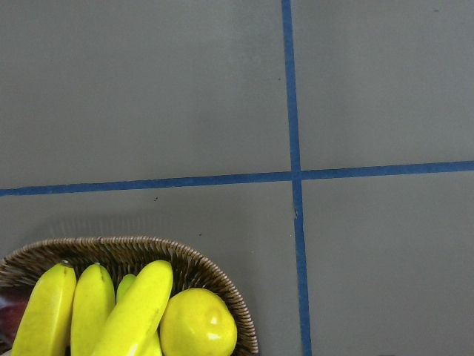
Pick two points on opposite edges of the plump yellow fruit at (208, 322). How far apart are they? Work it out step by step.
Physical span ≈ 6.9 cm
Opposite edges: (161, 322), (235, 322)
Span in the image = 235 − 161 = 74 px
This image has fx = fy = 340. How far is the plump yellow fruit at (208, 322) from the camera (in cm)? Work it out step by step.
Depth = focal length × physical span / span in the image = 340 × 6.9 / 74 = 31.7 cm
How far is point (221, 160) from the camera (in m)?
0.384
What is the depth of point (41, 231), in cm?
40.5
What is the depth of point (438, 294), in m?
0.353
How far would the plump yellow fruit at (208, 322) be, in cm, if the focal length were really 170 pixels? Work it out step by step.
Depth = focal length × physical span / span in the image = 170 × 6.9 / 74 = 15.9 cm
